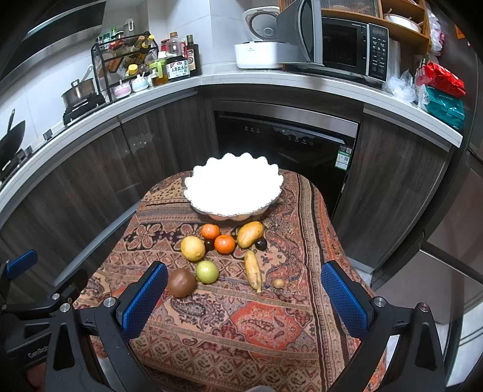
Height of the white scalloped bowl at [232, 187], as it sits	2 in
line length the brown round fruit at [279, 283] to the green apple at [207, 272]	6 in
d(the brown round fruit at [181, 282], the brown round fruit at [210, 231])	6 in
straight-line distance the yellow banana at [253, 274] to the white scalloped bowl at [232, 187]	12 in
